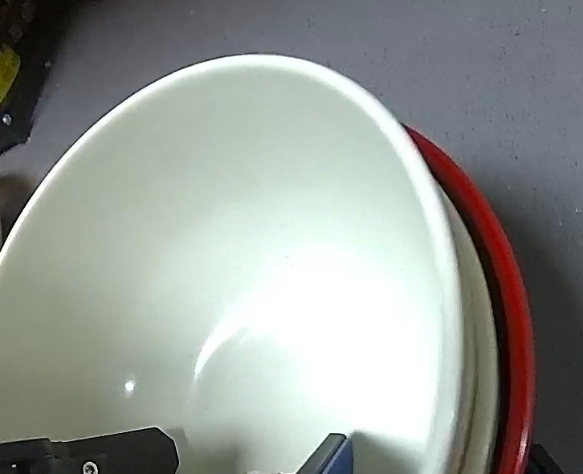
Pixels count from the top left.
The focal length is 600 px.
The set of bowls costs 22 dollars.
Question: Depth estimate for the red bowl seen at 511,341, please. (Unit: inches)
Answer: about 4.0 inches

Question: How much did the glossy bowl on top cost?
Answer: The photo can't show what the bowl cost.

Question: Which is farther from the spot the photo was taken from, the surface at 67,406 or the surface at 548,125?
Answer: the surface at 548,125

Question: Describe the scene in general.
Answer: A shiny, pale bowl fills most of the view, stacked with other round dishes, one of which has a red rim. They rest on a grey surface, and dark gripper parts poke in at the bottom edge.

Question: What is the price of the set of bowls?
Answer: 22 dollars

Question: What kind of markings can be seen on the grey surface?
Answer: The grey surface has small dark specks scattered over it.

